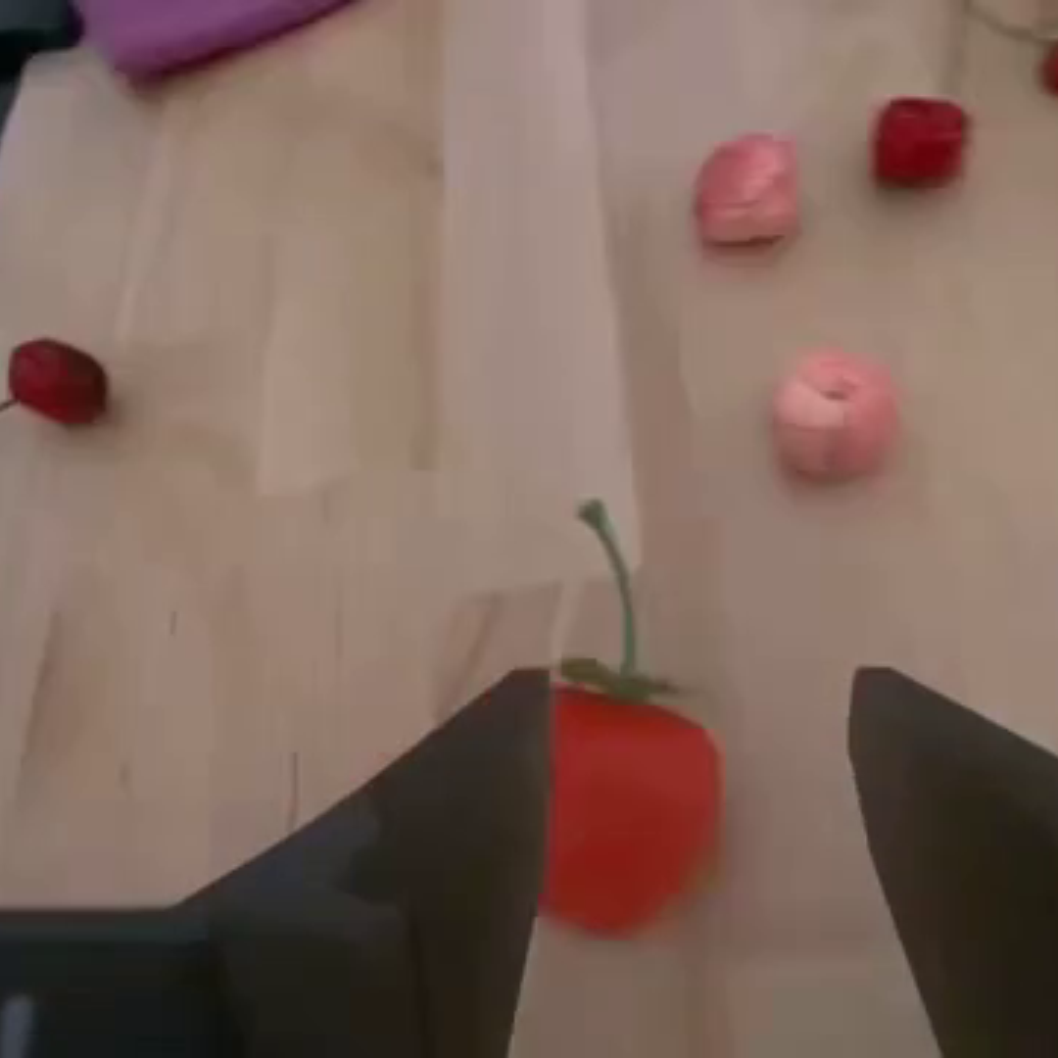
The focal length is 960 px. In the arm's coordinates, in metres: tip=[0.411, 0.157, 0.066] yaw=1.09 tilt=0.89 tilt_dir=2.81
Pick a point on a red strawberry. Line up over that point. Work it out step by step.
Red strawberry: at (630, 809)
Going straight down, the gripper lands at: (762, 843)
Offset right in the picture ~ -0.019 m
Offset up in the picture ~ 0.000 m
Picture right, in the arm's axes = (cos(yaw), sin(yaw)) = (cos(1.09), sin(1.09)) = (0.462, 0.887)
Picture up, in the arm's axes = (-sin(yaw), cos(yaw)) = (-0.887, 0.462)
Move = offset right * picture right + offset up * picture up = -0.019 * (0.462, 0.887) + 0.000 * (-0.887, 0.462) = (-0.009, -0.017) m
New position = tip + move = (0.411, 0.157) + (-0.009, -0.017) = (0.402, 0.140) m
Length of the move = sqrt((-0.009)**2 + (-0.017)**2) = 0.019 m
Lined up to begin with (within 0.02 m)? 0.019 < 0.02, so yes
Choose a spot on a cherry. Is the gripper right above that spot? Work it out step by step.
Cherry: at (57, 374)
Going straight down, the gripper lands at: (762, 843)
Offset right in the picture ~ -0.163 m
Offset up in the picture ~ 0.111 m
Picture right, in the arm's axes = (cos(yaw), sin(yaw)) = (cos(1.09), sin(1.09)) = (0.462, 0.887)
Picture up, in the arm's axes = (-sin(yaw), cos(yaw)) = (-0.887, 0.462)
Move = offset right * picture right + offset up * picture up = -0.163 * (0.462, 0.887) + 0.111 * (-0.887, 0.462) = (-0.174, -0.093) m
New position = tip + move = (0.411, 0.157) + (-0.174, -0.093) = (0.237, 0.064) m
Length of the move = sqrt((-0.174)**2 + (-0.093)**2) = 0.197 m
Lined up (within 0.02 m)? 0.197 >= 0.02, so no
